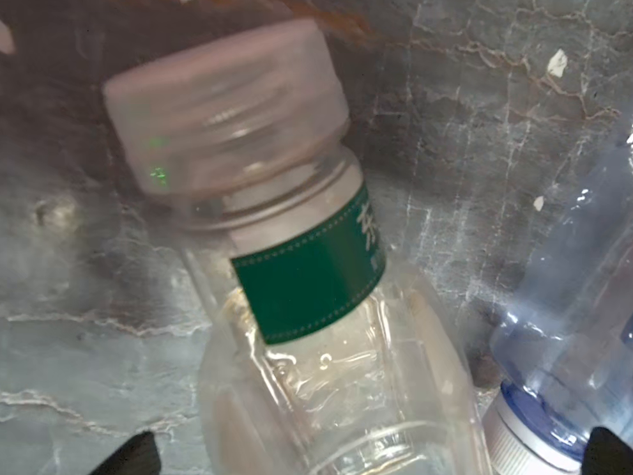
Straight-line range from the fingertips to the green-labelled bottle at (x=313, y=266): 4.7 cm.
